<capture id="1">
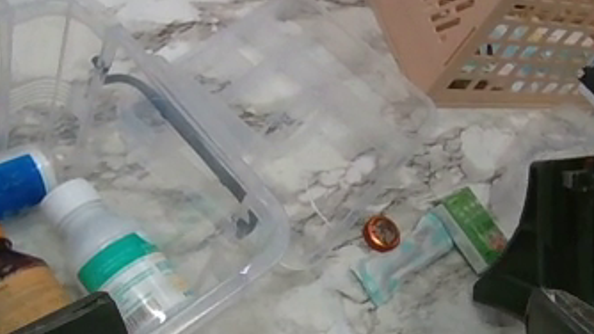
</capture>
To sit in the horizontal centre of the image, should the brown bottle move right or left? Right.
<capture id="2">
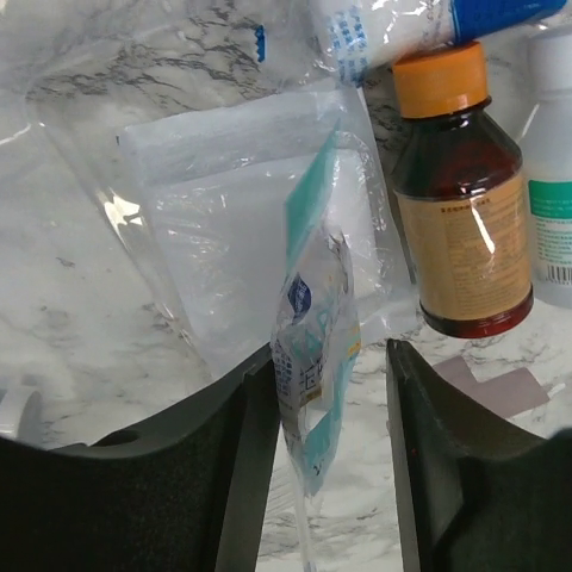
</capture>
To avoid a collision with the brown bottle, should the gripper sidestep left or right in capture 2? Left.
